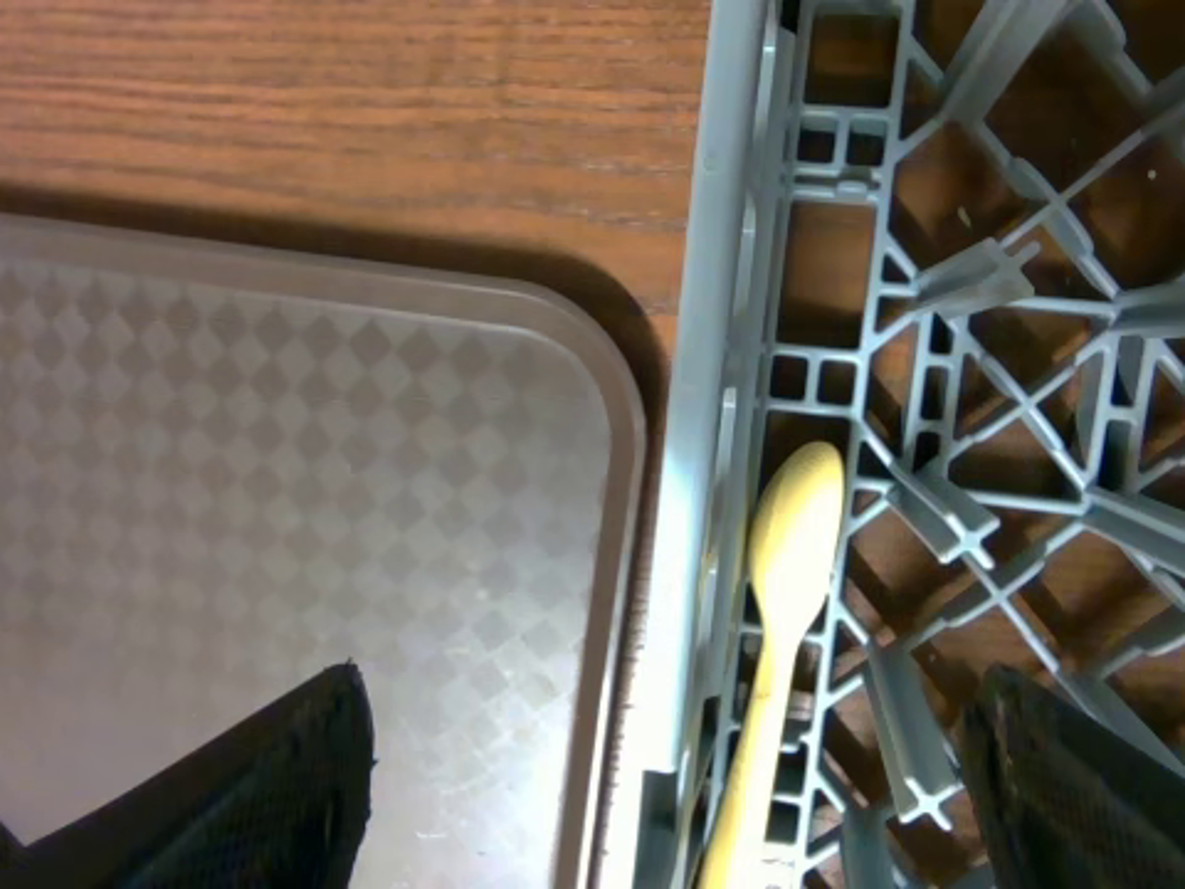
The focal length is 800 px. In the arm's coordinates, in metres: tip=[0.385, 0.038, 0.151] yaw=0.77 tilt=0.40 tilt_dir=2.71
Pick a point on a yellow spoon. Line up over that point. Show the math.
Yellow spoon: at (796, 529)
Going straight down, the gripper lands at: (708, 600)
Error right in the picture ≈ 0.018 m
Error up in the picture ≈ 0.004 m
Picture right, in the arm's axes = (cos(yaw), sin(yaw)) = (cos(0.77), sin(0.77)) = (0.718, 0.696)
Picture up, in the arm's axes = (-sin(yaw), cos(yaw)) = (-0.696, 0.718)
Move = error right × picture right + error up × picture up = 0.018 × (0.718, 0.696) + 0.004 × (-0.696, 0.718) = (0.010, 0.015) m
Target = tip + move = (0.385, 0.038) + (0.010, 0.015) = (0.395, 0.053) m
Length of the move = √(0.010² + 0.015²) = 0.018 m
Lined up already (within 0.02 m)? 0.018 < 0.02, so yes
